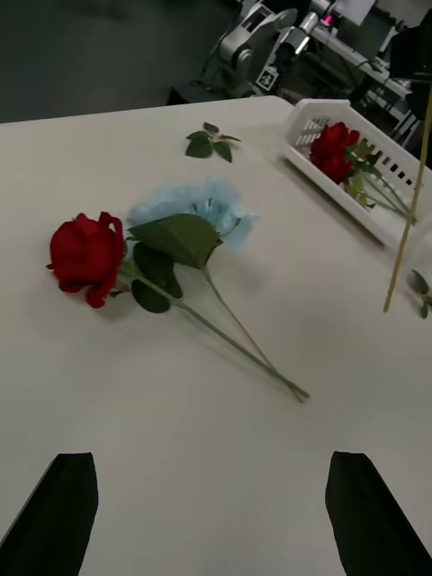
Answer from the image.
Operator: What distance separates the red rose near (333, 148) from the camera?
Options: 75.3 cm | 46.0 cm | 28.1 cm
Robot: 75.3 cm
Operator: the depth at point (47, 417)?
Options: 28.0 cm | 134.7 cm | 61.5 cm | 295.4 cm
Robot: 28.0 cm
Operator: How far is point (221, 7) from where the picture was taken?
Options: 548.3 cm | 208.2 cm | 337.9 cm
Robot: 548.3 cm
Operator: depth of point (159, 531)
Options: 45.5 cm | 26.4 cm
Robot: 26.4 cm
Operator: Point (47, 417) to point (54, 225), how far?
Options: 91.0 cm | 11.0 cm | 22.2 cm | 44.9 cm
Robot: 22.2 cm
